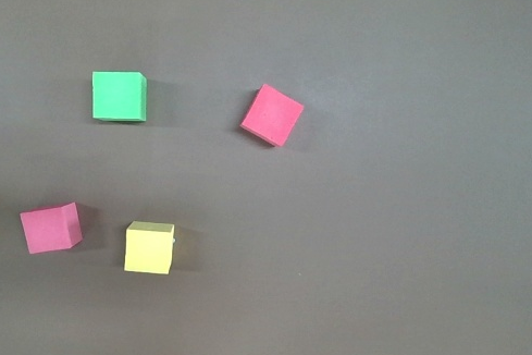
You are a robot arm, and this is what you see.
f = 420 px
Across, is the pink cube at (274,113) bigger than 14 cm?
No
How far away does the pink cube at (274,113) sit from the point where this was shot?
About 55.2 cm
